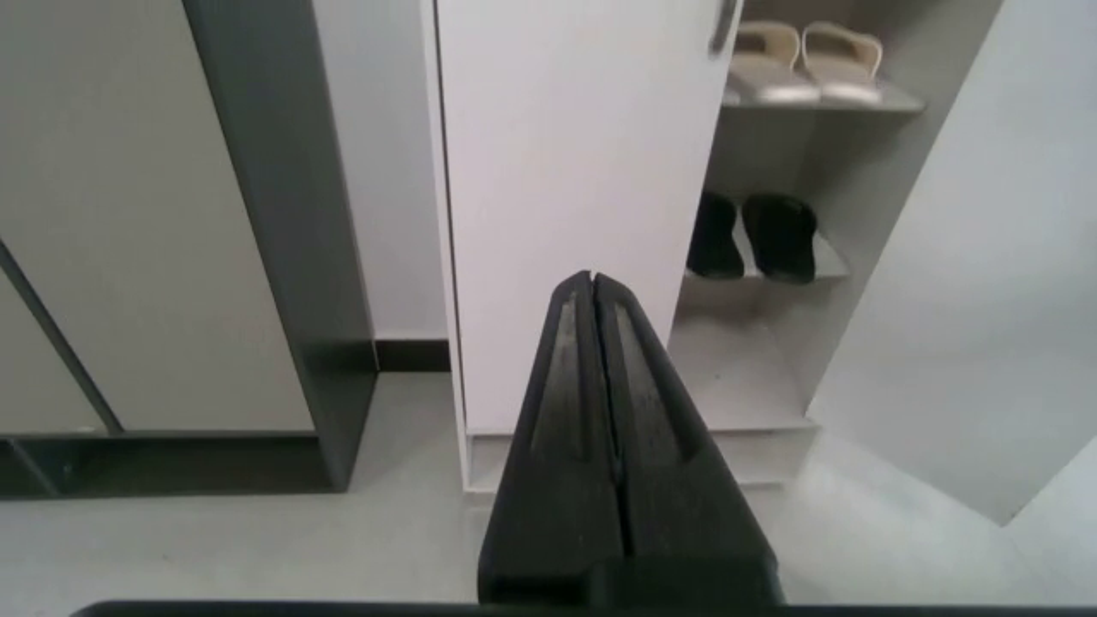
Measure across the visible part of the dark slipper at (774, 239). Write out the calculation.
Physical size ~ 8.0 cm
Endpoints: (749, 239), (811, 239)
Size in the image = 811 - 749 = 62 px
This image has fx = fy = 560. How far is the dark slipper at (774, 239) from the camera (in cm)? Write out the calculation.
Depth = focal length * physical size / size in the image = 560 * 8.0 / 62 = 72.3 cm
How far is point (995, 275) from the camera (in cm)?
58.8
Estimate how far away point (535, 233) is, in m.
0.611
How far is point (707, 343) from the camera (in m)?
0.934
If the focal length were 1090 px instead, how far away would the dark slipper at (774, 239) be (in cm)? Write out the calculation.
Depth = focal length * physical size / size in the image = 1090 * 8.0 / 62 = 140.6 cm
